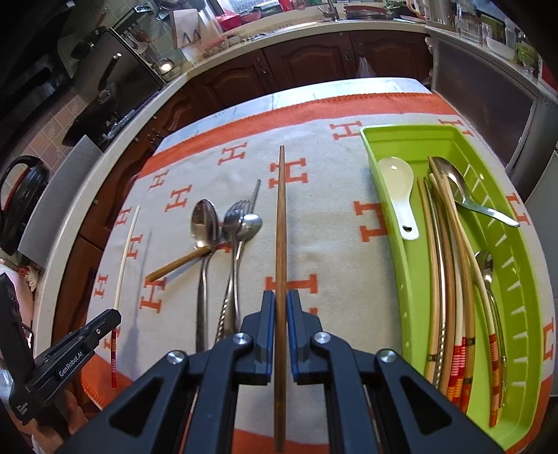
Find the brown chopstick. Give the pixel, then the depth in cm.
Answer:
[280, 227], 15.0 cm

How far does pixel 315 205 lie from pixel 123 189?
53.0 cm

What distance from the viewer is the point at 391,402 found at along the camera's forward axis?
0.045 meters

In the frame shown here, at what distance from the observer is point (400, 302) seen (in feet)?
0.442

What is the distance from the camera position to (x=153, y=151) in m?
0.554

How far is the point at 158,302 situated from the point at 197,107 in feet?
2.965

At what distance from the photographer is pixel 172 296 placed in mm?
212

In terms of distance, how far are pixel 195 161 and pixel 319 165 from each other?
0.727 ft

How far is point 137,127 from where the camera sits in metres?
0.462

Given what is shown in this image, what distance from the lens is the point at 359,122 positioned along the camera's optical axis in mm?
253

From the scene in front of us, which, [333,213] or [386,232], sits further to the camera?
[333,213]

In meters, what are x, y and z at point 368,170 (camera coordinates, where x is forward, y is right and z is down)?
(0.208, 0.096, -0.077)

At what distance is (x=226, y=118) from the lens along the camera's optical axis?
0.396 metres

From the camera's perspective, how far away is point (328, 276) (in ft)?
0.557

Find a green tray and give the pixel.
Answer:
(397, 257)

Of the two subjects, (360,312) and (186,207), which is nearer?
(360,312)

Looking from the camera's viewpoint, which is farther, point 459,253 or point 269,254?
point 269,254

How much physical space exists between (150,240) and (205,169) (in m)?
0.139

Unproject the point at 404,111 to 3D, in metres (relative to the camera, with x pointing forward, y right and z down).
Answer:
(0.241, 0.191, -0.198)
